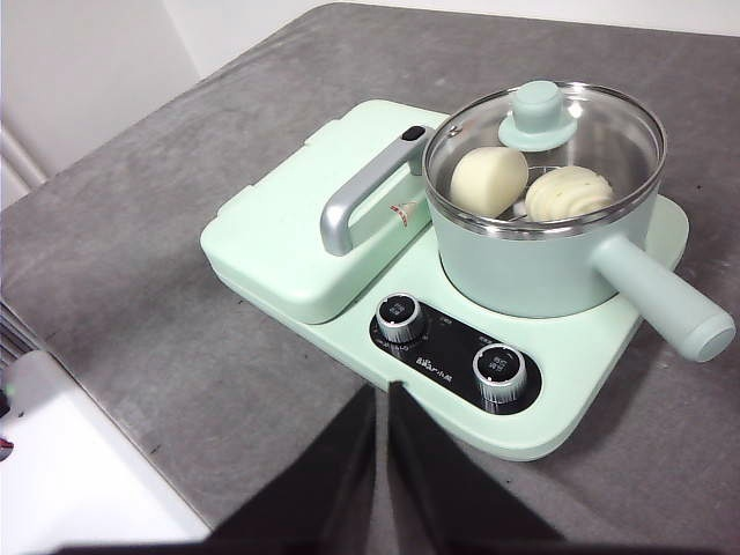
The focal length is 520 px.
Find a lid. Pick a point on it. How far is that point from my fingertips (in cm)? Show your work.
Where the fingertips would meet: pixel (383, 401), depth ≈ 12.3 cm
Lid: pixel (594, 127), depth ≈ 37.6 cm
Forward = object depth - fingertip depth = 37.6 - 12.3 = 25.3 cm
Right of the fingertips ≈ 15.4 cm
Down from the fingertips ≈ -13.6 cm
Straight-line distance = √(forward² + right² + down²) = √(25.3² + 15.4² + (-13.6)²) = 32.6 cm
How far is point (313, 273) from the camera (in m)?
0.406
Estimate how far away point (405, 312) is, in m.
0.375
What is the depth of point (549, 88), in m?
0.328
